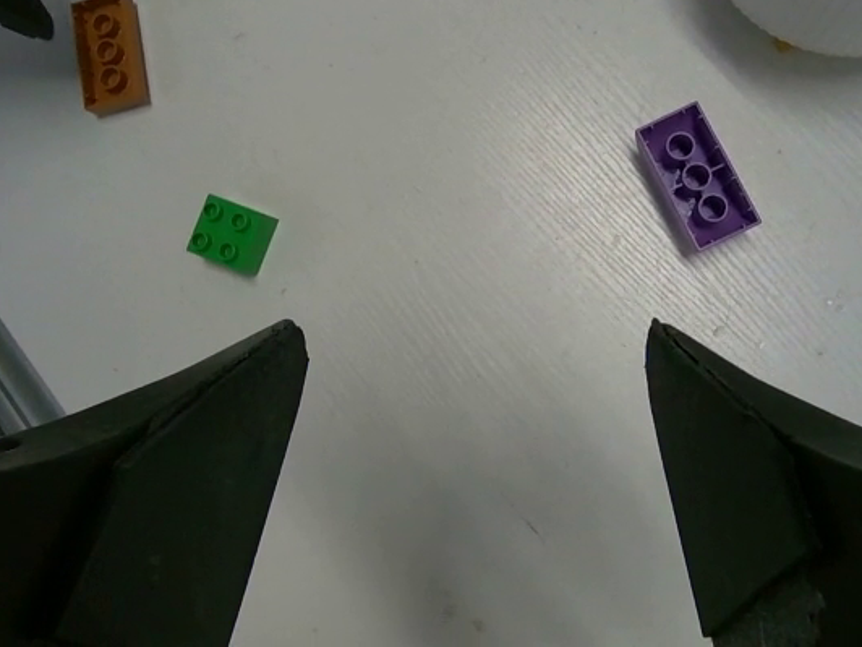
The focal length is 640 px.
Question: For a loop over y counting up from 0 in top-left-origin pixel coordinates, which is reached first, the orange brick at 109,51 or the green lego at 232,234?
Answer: The orange brick.

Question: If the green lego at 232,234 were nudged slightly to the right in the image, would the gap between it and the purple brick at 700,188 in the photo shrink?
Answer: Yes.

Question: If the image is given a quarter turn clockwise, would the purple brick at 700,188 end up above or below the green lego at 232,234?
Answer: Below.

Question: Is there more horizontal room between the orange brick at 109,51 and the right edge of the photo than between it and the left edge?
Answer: Yes.

